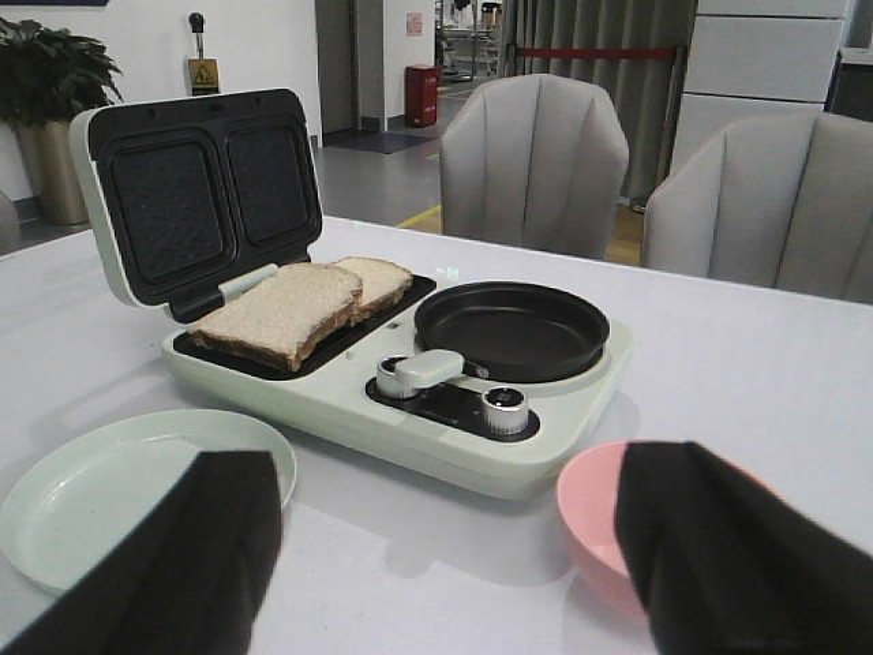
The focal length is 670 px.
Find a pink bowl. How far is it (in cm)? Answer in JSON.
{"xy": [589, 476], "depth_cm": 42.9}
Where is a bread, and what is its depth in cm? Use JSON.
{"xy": [274, 326], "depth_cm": 54.5}
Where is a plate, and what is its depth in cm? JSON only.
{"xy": [77, 504], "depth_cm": 46.0}
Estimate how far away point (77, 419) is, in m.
0.56
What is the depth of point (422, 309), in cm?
58.7
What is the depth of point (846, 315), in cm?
78.4
